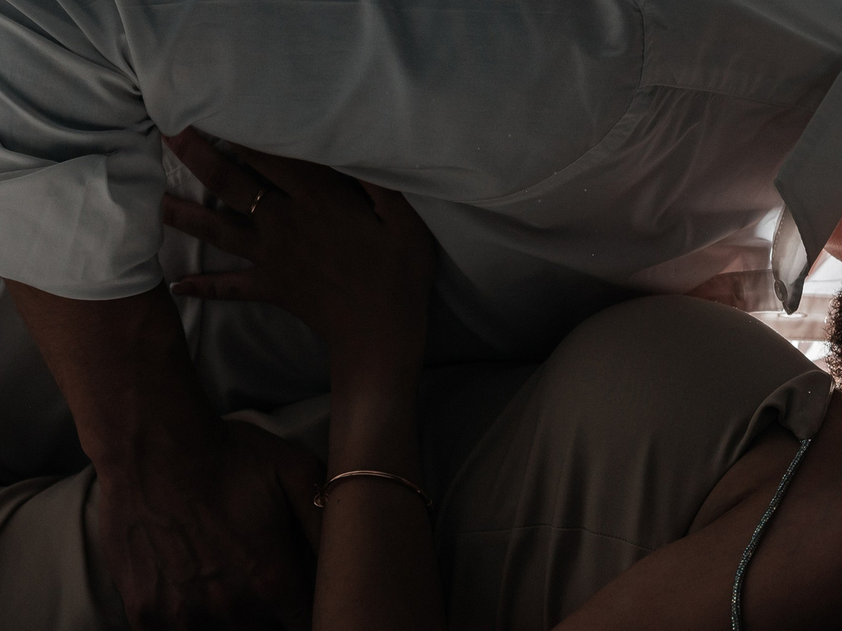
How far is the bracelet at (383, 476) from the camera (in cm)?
150.0
